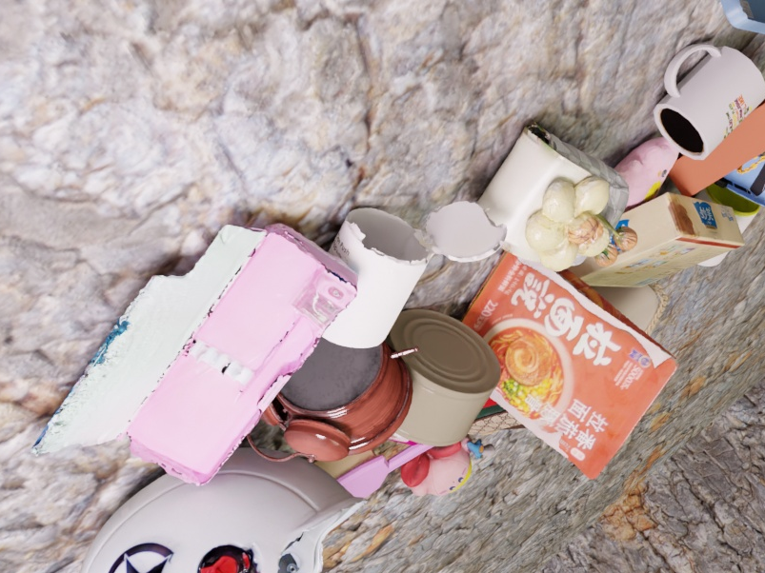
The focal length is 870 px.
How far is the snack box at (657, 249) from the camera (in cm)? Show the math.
Opposite edges: (575, 274), (732, 209)
True size ≈ 20.4 cm
Size in the image = √((732 - 575)² + (274 - 209)²) = 170 px
Distance from the camera = focal length × true size / size in the image = 870 × 20.4 / 170 = 104.4 cm
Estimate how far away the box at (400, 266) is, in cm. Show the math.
Opposite edges: (323, 335), (482, 208)
True size ≈ 17.1 cm
Size in the image = √((482 - 323)² + (335 - 208)²) = 203 px
Distance from the camera = focal length × true size / size in the image = 870 × 17.1 / 203 = 73.3 cm
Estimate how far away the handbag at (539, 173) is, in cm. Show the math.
Opposite edges: (506, 156), (615, 224)
True size ≈ 12.2 cm
Size in the image = √((615 - 506)² + (224 - 156)²) = 128 px
Distance from the camera = focal length × true size / size in the image = 870 × 12.2 / 128 = 82.9 cm
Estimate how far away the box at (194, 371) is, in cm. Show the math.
Opposite edges: (34, 451), (354, 274)
True size ≈ 27.5 cm
Size in the image = √((354 - 34)² + (451 - 274)²) = 366 px
Distance from the camera = focal length × true size / size in the image = 870 × 27.5 / 366 = 65.4 cm
